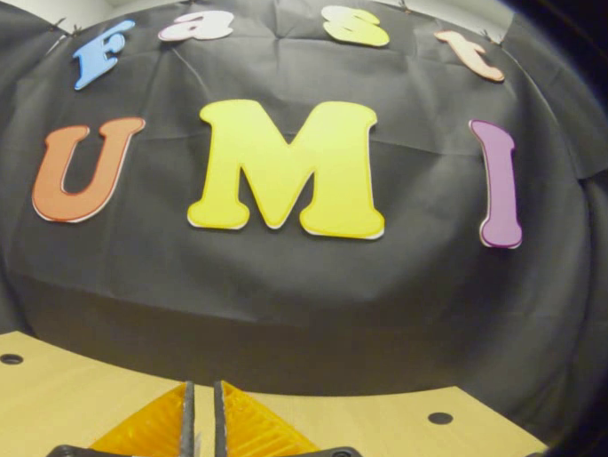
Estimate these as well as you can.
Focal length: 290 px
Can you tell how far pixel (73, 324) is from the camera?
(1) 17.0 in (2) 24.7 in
(1) 17.0 in
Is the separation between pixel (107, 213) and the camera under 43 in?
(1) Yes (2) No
(1) Yes
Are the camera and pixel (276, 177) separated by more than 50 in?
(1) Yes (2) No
(2) No
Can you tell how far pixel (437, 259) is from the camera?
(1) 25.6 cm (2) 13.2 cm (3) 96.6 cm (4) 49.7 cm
(4) 49.7 cm
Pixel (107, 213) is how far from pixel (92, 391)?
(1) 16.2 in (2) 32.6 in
(1) 16.2 in
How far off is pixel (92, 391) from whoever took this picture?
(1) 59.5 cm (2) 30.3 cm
(2) 30.3 cm
